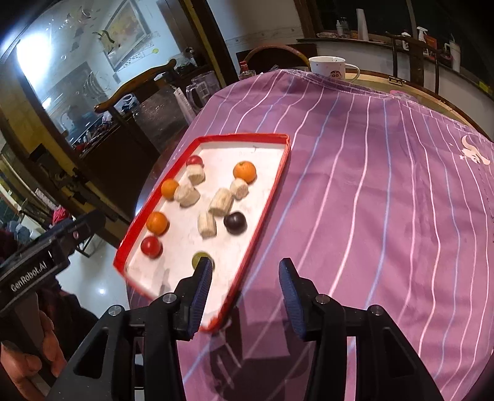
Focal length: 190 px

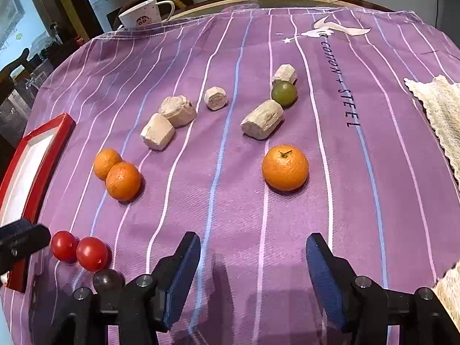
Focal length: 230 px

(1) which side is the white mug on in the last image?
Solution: left
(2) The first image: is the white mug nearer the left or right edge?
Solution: right
